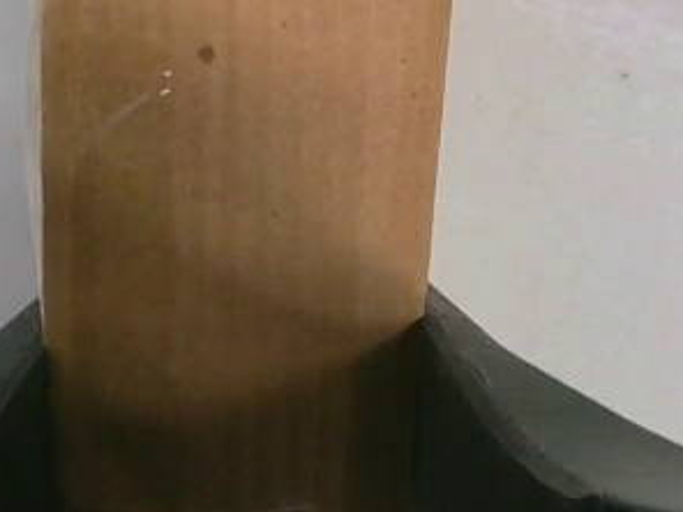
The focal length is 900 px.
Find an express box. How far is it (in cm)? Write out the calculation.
Position in the image: (238, 192)
Endpoints: (38, 237), (427, 267)
Size in pixels = √((427 − 38)² + (267 − 237)²) = 390 px
True size ≈ 4.9 cm
Depth = focal length × true size / size in pixels = 900 × 4.9 / 390 = 11.3 cm
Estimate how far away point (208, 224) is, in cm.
11.1
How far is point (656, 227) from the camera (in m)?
0.191
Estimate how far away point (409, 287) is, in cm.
11.6
